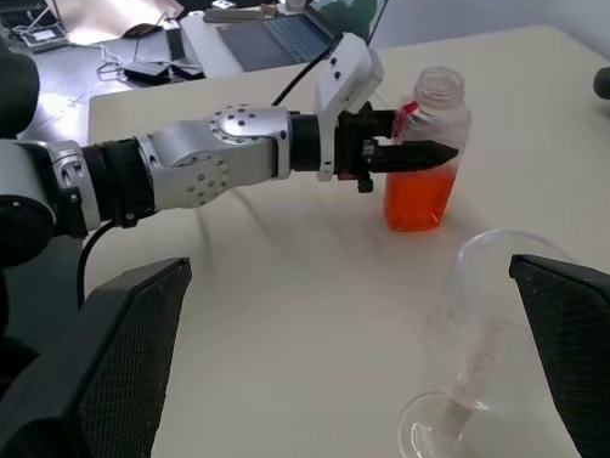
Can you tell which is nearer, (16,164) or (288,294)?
(16,164)

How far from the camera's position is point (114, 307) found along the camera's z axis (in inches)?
2.82

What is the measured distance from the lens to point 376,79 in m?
0.365

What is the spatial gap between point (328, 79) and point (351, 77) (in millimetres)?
27

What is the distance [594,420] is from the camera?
0.075 meters

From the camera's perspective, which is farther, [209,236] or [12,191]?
[209,236]

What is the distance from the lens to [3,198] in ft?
0.955

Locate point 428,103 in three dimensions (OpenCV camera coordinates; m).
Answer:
(0.100, -0.101, 0.384)

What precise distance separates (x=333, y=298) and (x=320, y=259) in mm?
46

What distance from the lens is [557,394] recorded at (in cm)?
8.8

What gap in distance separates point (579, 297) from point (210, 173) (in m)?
0.331

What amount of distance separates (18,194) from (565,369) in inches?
12.38

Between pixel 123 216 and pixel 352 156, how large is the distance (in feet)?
0.635

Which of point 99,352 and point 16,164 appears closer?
point 99,352

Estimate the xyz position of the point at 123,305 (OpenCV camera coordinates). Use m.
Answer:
(-0.027, 0.012, 0.072)

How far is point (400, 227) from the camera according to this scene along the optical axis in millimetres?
468

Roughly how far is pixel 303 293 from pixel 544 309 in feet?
1.078

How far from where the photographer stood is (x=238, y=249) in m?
0.452

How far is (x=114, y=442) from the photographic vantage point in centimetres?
6.5

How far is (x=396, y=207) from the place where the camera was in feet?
1.487

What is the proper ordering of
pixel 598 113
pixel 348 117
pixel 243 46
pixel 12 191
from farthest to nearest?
pixel 243 46
pixel 598 113
pixel 348 117
pixel 12 191

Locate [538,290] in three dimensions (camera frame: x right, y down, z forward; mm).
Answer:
(46, 12, 94)

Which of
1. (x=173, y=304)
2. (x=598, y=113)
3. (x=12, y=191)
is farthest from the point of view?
(x=598, y=113)
